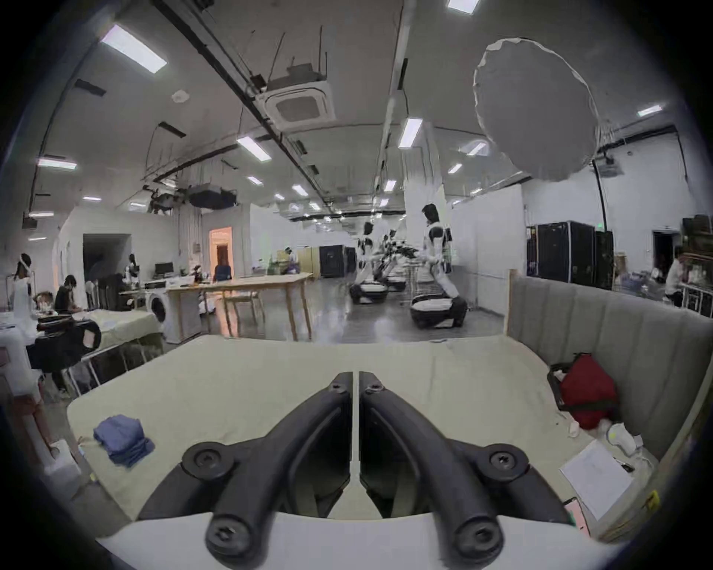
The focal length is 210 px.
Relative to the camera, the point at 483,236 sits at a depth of 2.72 m.
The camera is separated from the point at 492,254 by 2.56 m.
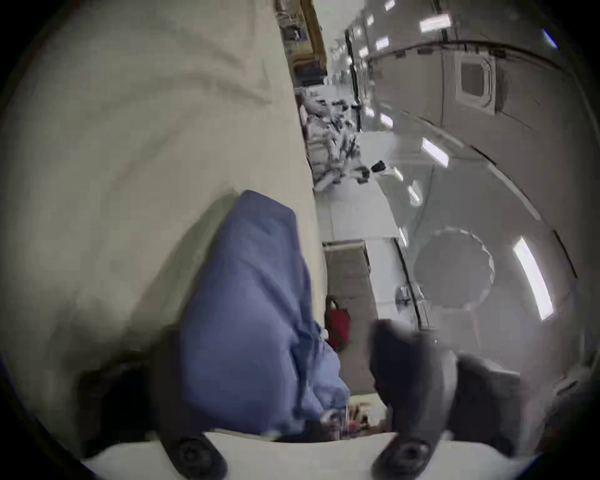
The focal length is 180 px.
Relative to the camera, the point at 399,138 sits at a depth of 4.79 m.
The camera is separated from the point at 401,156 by 5.19 m.
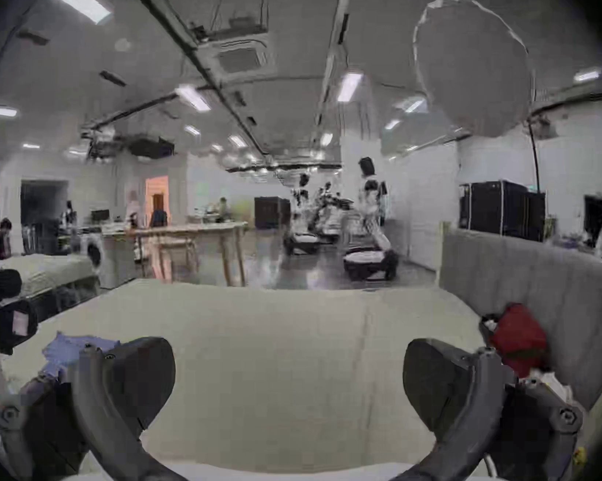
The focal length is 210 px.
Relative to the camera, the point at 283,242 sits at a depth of 3.90 m.
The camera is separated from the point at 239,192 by 8.11 m.
